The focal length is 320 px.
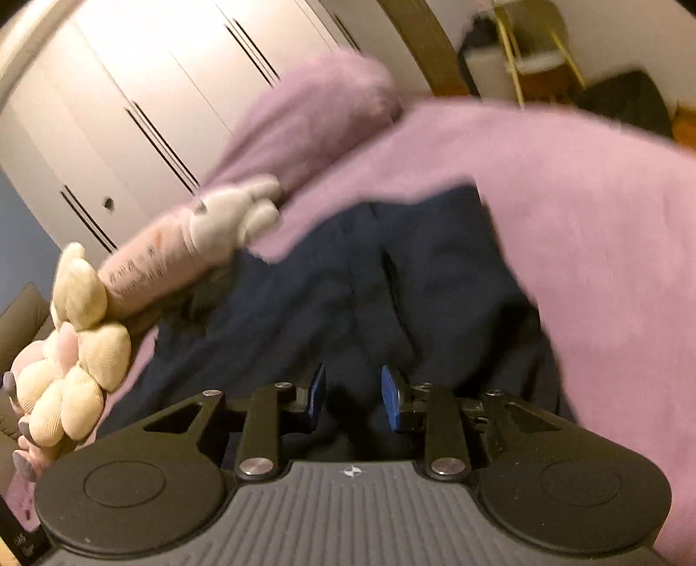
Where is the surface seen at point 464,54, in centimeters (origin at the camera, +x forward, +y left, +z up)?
(167.3, -76.9, 162.1)

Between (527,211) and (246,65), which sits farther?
(246,65)

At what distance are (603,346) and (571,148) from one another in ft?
0.751

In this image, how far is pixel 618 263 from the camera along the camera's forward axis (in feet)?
0.489

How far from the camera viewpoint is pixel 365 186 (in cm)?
45.3

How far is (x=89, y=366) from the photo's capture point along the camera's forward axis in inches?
20.75

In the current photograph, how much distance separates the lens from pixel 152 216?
1839 mm

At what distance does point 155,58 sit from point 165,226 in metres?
1.705

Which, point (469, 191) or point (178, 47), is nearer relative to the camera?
point (469, 191)

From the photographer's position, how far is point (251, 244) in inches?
21.90

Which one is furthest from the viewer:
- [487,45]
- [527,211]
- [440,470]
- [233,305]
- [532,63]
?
[487,45]

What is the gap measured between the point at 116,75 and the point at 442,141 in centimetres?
214.3

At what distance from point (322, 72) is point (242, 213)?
35.1 centimetres

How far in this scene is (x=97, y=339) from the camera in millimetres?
529

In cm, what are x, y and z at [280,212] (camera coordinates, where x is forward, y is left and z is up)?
(60.5, 13.8, 15.5)

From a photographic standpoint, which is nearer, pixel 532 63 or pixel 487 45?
pixel 532 63

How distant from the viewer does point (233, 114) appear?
1.649 m

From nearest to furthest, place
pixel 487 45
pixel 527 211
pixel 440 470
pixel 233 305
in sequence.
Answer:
pixel 440 470
pixel 527 211
pixel 233 305
pixel 487 45

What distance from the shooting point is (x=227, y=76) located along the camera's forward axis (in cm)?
150.8

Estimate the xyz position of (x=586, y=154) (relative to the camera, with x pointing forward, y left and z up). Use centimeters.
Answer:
(22.8, -22.3, 13.2)

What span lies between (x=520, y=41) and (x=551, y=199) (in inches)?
79.87

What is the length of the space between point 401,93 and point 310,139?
0.250 m

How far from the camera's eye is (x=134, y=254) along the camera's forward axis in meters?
0.557
